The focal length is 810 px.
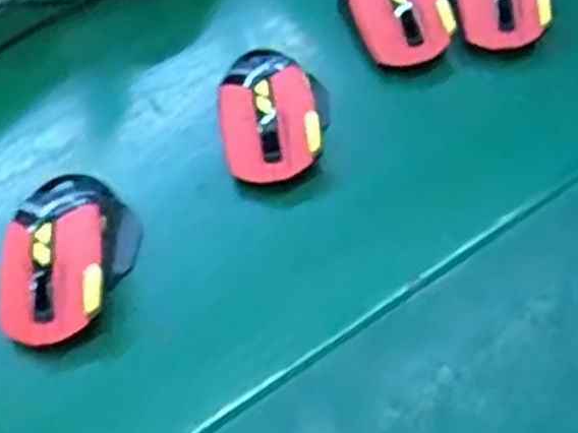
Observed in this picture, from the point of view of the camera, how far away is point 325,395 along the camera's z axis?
1.417ft

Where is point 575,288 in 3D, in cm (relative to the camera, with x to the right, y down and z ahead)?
(15.8, 4.0, 44.4)

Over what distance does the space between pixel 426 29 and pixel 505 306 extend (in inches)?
8.64

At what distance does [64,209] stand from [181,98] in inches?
5.31

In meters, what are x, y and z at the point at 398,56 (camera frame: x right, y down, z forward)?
(0.076, -0.111, 0.557)

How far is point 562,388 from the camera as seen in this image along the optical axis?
0.43 meters

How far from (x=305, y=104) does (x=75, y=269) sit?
17.6 centimetres

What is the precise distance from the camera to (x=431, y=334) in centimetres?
44.6

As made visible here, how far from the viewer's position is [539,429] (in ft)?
1.39

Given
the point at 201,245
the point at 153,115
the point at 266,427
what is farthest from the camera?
the point at 153,115

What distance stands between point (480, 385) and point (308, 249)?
13.5cm

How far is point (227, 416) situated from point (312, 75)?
247mm

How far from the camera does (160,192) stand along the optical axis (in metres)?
0.52

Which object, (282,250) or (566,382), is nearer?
(566,382)

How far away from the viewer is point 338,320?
1.615 ft

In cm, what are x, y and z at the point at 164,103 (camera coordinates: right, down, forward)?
(-8.9, -8.1, 57.8)

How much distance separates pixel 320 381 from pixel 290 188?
13.5cm

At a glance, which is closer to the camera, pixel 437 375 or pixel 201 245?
pixel 437 375

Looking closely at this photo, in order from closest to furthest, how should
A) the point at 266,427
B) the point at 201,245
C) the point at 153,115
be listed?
1. the point at 266,427
2. the point at 201,245
3. the point at 153,115

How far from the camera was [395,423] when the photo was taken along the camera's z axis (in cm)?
42.9

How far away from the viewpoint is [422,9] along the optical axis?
0.57 m

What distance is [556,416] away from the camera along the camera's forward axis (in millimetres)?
425

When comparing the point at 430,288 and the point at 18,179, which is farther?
the point at 18,179
